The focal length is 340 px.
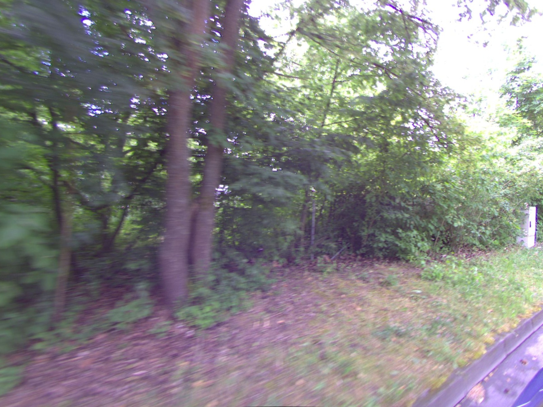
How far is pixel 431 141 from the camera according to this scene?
5954 mm

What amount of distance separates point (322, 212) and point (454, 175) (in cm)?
295

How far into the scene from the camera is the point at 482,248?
768 centimetres

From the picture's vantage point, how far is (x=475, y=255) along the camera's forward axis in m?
6.86

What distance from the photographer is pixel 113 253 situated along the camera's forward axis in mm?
4329

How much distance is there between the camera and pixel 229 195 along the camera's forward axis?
4.14 metres

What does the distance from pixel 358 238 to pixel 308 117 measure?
4007mm

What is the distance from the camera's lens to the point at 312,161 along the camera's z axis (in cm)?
408

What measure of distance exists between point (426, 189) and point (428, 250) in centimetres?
131

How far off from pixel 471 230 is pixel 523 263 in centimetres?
146

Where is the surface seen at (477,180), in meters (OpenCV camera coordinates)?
(4.44, -0.48, 7.09)

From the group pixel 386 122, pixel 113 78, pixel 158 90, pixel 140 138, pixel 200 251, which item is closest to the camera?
pixel 113 78

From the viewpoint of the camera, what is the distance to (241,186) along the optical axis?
3.34 m

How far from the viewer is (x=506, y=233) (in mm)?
9116

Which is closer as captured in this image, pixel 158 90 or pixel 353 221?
pixel 158 90

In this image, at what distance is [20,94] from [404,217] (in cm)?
617

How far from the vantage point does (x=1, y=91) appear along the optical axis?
232 centimetres

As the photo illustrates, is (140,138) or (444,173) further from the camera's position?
(444,173)

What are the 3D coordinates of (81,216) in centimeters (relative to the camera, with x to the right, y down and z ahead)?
(-356, 23, 647)

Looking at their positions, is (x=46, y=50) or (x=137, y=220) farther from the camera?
(x=137, y=220)

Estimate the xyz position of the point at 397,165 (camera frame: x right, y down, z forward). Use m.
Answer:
(2.34, -0.68, 6.18)

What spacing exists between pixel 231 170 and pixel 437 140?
13.7 ft

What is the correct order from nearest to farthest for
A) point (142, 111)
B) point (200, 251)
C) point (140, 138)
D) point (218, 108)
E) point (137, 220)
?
point (140, 138), point (142, 111), point (218, 108), point (137, 220), point (200, 251)
